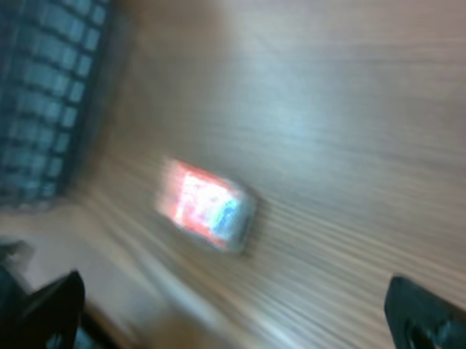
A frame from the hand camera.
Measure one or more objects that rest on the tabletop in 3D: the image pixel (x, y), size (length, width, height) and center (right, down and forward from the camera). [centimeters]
1. red and white packet: [209, 206], [13.6, 6.6, 3.1], [-3.9, 2.7, 30.8] cm

